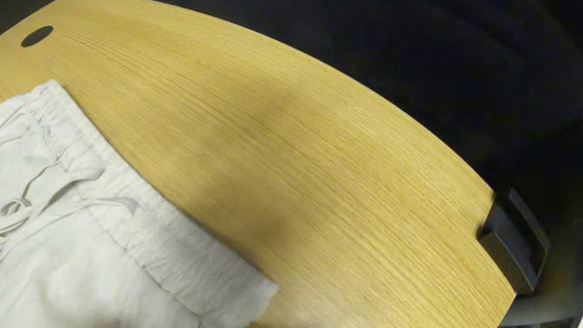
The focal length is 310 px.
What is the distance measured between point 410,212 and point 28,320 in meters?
0.255

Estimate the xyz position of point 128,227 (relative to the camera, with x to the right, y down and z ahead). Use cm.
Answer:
(-9.2, 4.1, 14.8)

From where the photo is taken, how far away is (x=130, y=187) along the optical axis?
0.165 meters

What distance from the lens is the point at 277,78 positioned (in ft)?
0.773

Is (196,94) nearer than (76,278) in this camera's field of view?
No

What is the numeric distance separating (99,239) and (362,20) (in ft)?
2.222

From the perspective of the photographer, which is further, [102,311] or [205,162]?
[205,162]

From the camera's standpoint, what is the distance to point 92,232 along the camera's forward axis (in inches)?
5.53

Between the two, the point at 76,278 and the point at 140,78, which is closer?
the point at 76,278

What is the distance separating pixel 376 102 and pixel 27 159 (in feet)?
0.925

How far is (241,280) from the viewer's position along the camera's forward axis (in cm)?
14.5

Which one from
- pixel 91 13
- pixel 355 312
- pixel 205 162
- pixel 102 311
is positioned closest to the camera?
pixel 102 311

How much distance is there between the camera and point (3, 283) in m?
0.105

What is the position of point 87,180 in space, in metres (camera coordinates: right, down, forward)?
(-0.132, 0.009, 0.162)

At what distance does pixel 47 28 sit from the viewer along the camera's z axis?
0.283 m

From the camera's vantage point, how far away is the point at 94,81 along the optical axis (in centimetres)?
21.9

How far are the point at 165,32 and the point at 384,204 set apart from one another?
0.270 meters

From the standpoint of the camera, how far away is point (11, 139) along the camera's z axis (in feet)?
0.552

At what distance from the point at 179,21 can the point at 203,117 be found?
0.169 metres

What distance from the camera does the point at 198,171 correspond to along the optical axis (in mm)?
180

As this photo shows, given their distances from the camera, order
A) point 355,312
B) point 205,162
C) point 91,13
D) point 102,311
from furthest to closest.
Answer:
point 91,13, point 205,162, point 355,312, point 102,311

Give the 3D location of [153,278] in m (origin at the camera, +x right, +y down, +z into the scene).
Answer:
(-0.070, 0.069, 0.134)

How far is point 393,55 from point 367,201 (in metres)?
0.578
